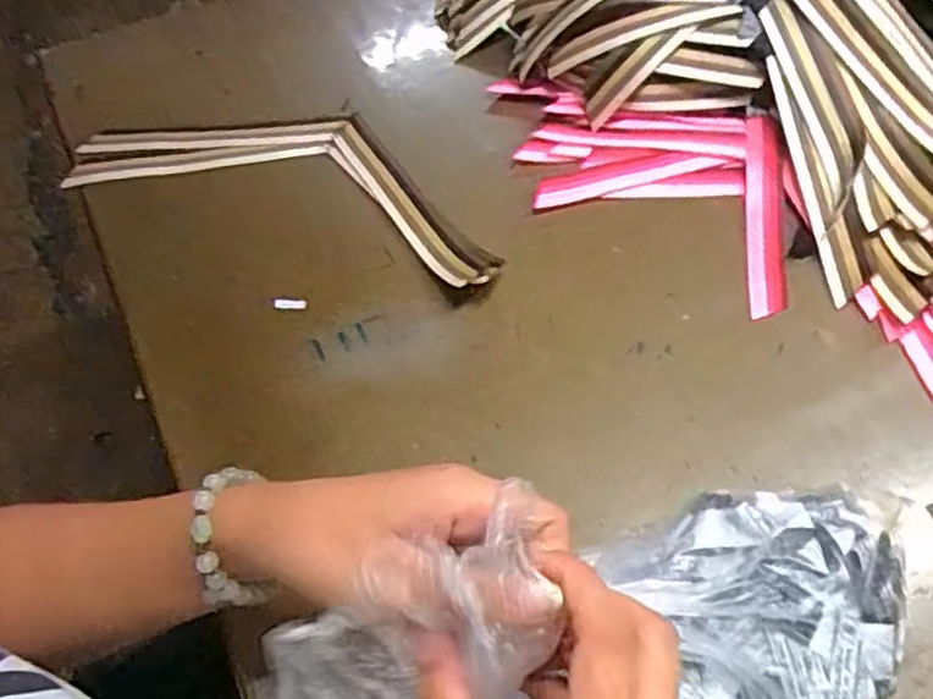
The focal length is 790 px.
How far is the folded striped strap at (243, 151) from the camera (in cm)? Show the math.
Endpoints: (74, 151), (503, 262)
Actual size ≈ 32.8 cm
Apparent size = sqrt((503 - 74)^2 + (262 - 151)^2) = 443 px
Depth = focal length * actual size / apparent size = 790 * 32.8 / 443 = 58.5 cm
